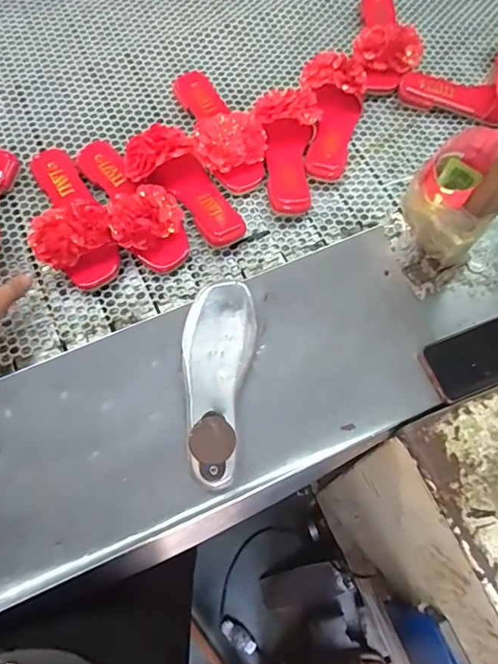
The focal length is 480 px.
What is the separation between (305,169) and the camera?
741 millimetres

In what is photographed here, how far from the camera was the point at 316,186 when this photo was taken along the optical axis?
0.742 metres

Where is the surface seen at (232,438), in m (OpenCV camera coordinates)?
(-0.017, 0.104, 0.467)

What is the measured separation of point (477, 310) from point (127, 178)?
52.3cm

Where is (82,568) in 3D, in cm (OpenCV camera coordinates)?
(-17.5, 24.9, 49.8)

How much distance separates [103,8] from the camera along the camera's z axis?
95.3 centimetres

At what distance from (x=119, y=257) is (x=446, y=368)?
1.510 feet

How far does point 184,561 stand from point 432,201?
1.863 ft

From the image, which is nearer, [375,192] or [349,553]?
[375,192]

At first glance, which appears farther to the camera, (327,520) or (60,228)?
(327,520)

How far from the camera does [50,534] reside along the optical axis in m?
0.525

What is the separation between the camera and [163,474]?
0.545 m

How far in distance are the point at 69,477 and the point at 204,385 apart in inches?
7.28

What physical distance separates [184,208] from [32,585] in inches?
20.27

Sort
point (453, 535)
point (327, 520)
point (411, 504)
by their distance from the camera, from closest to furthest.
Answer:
1. point (453, 535)
2. point (411, 504)
3. point (327, 520)

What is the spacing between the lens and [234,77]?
3.523 ft

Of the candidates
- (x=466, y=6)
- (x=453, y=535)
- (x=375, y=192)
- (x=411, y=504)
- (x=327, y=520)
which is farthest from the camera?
(x=327, y=520)

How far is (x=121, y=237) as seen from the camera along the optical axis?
2.133 feet

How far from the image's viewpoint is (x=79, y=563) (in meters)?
0.499

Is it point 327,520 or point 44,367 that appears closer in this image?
point 44,367

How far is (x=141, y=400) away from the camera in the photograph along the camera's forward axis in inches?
22.46

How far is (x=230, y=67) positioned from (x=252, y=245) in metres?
0.561

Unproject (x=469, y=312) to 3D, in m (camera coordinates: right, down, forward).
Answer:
(0.294, -0.026, 0.640)
